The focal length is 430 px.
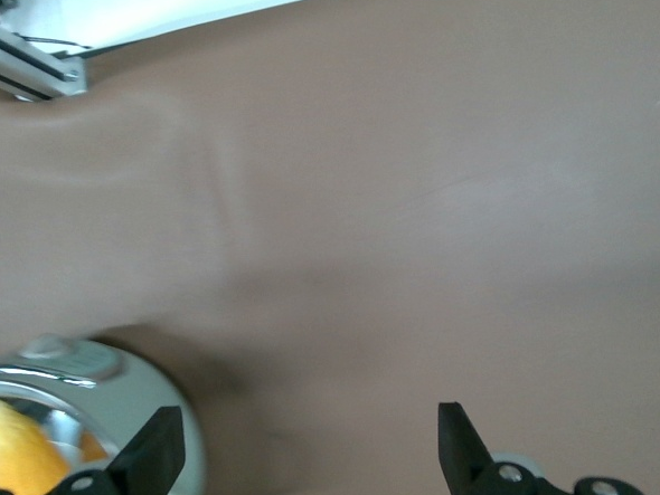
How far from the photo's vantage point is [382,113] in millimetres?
432

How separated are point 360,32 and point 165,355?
1.282 feet

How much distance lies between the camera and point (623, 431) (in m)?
0.415

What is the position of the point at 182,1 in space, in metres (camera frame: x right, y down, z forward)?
(-0.151, -0.253, 0.448)

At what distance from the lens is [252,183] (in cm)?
44.7

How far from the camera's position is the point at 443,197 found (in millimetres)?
428

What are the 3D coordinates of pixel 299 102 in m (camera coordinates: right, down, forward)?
(-0.031, -0.147, 0.440)

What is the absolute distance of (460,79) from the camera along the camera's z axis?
423 mm

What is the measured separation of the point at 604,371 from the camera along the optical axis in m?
0.416

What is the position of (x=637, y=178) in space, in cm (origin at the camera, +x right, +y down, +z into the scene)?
(29.7, -6.7, 40.7)

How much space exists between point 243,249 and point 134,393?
0.545ft

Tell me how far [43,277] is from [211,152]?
0.233m

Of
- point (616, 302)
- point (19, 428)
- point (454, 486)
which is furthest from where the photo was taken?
point (616, 302)

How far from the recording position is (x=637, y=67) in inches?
15.94

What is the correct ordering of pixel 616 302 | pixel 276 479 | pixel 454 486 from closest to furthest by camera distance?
pixel 454 486 < pixel 616 302 < pixel 276 479

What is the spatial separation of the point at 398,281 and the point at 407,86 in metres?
0.194

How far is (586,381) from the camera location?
418 millimetres

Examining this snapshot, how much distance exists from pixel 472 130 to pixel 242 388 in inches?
13.91

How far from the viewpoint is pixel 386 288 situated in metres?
0.436

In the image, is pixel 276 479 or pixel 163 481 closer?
pixel 163 481

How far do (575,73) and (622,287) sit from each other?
214mm

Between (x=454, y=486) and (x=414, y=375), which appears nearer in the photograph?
(x=454, y=486)

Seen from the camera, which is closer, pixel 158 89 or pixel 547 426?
pixel 547 426
